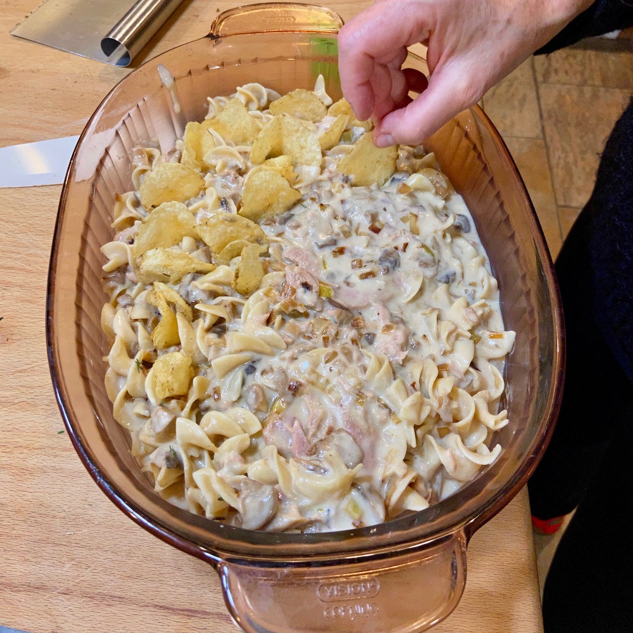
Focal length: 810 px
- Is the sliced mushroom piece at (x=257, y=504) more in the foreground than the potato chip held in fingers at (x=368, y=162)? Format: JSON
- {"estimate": true}
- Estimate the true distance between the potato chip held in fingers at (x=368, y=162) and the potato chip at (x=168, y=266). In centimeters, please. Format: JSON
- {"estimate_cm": 13.0}
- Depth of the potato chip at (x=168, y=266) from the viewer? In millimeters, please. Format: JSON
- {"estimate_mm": 417}
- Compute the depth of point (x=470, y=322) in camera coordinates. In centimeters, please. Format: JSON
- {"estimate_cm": 42.0}
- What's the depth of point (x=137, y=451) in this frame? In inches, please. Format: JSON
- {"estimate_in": 15.4}
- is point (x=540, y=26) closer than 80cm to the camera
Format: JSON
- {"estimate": true}
